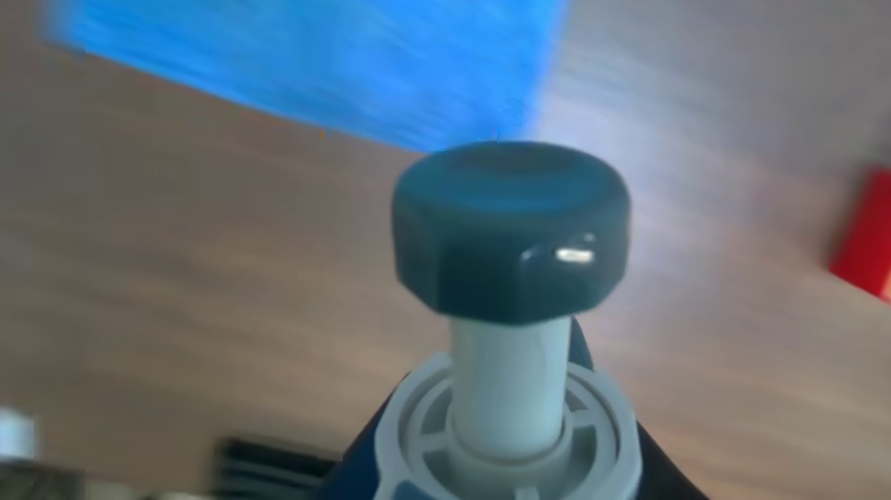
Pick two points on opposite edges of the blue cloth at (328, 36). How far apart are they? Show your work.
Actual span: about 31.2 cm
Edge pixels: (55, 36), (550, 36)
Apparent span = 550 - 55 = 495 px
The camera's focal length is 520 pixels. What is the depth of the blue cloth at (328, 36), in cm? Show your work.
Distance from the camera = focal length * actual span / apparent span = 520 * 31.2 / 495 = 32.8 cm
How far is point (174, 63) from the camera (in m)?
0.33
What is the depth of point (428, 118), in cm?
34.7
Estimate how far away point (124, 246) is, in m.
0.36
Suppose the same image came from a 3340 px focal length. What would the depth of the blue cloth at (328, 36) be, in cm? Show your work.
Distance from the camera = focal length * actual span / apparent span = 3340 * 31.2 / 495 = 210.5 cm
